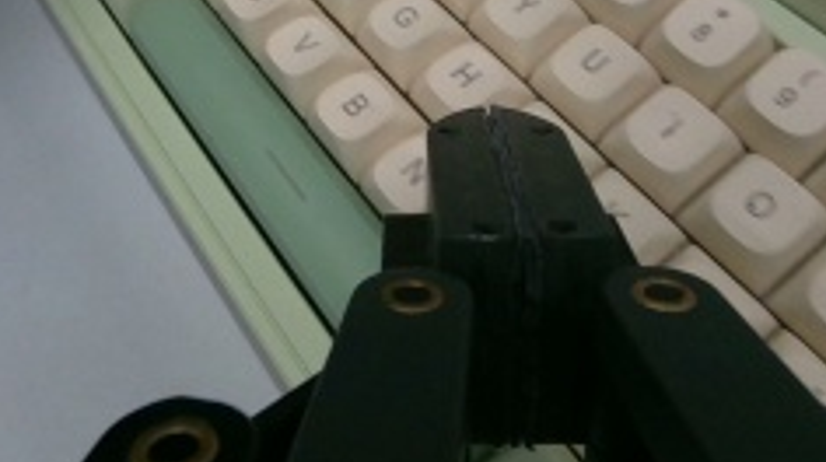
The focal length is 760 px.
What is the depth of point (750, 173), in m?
0.123
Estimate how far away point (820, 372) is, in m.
0.109
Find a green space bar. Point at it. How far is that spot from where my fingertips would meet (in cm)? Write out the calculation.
Where the fingertips would meet: at (482, 166), depth ≈ 11.2 cm
Green space bar: at (316, 218), depth ≈ 13.4 cm
Ahead = object depth − fingertip depth = 13.4 − 11.2 = 2.2 cm
Right of the fingertips ≈ -2.7 cm
Down from the fingertips ≈ 1.1 cm
Total distance = √(ahead² + right² + down²) = √(2.2² + (-2.7)² + 1.1²) = 3.7 cm
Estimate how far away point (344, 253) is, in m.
0.130
